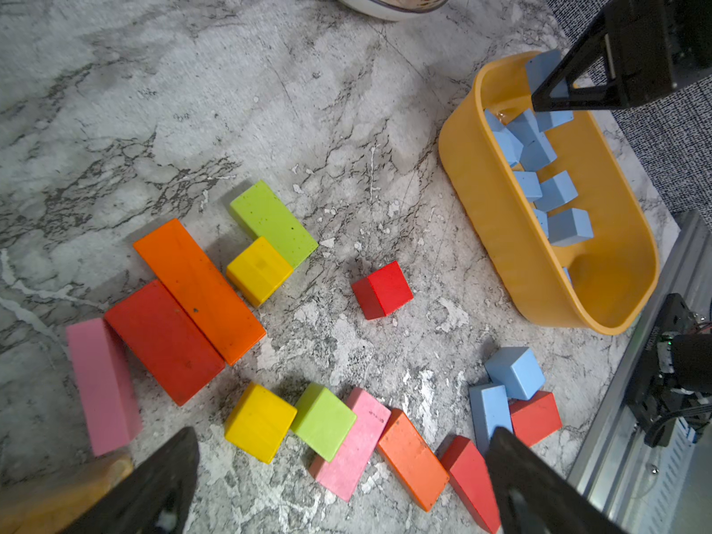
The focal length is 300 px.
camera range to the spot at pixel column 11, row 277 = 6 in
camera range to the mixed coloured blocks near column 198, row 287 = 7 in
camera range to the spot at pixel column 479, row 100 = 9 in
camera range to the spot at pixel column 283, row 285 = 8 in
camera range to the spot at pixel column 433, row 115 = 12 in
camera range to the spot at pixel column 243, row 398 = 6 in
